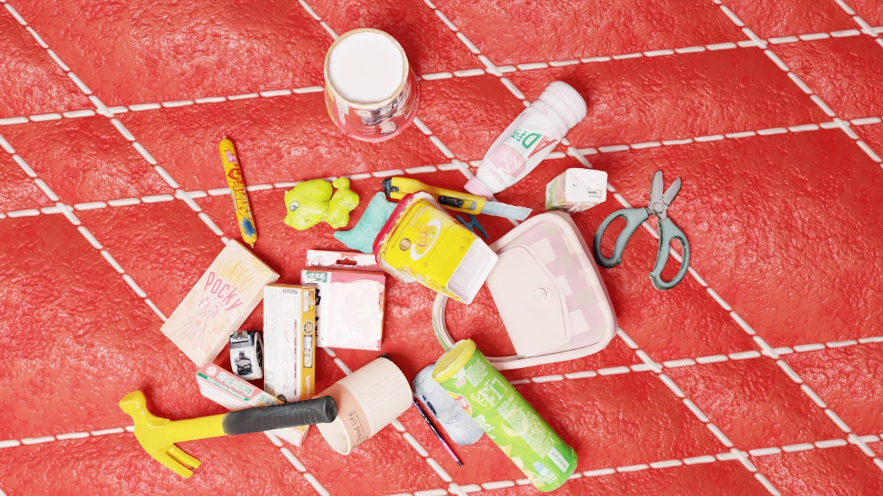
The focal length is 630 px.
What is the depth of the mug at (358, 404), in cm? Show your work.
Edge pixels: (320, 433), (402, 372)
Physical size across the view ~ 13.2 cm
Apparent size = sqrt((402 - 320)**2 + (433 - 372)**2) = 102 px
Depth = focal length * physical size / apparent size = 630 * 13.2 / 102 = 81.5 cm
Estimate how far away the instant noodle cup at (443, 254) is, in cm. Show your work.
Edge pixels: (386, 220), (484, 282)
Physical size across the view ~ 14.9 cm
Apparent size = sqrt((484 - 386)**2 + (282 - 220)**2) = 116 px
Depth = focal length * physical size / apparent size = 630 * 14.9 / 116 = 80.9 cm
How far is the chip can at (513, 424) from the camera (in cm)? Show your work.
Edge pixels: (444, 353), (566, 481)
Physical size across the view ~ 23.0 cm
Apparent size = sqrt((566 - 444)**2 + (481 - 353)**2) = 177 px
Depth = focal length * physical size / apparent size = 630 * 23.0 / 177 = 81.9 cm
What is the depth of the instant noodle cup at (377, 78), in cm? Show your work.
Edge pixels: (371, 28), (371, 142)
Physical size across the view ~ 15.5 cm
Apparent size = 142 - 28 = 114 px
Depth = focal length * physical size / apparent size = 630 * 15.5 / 114 = 85.7 cm
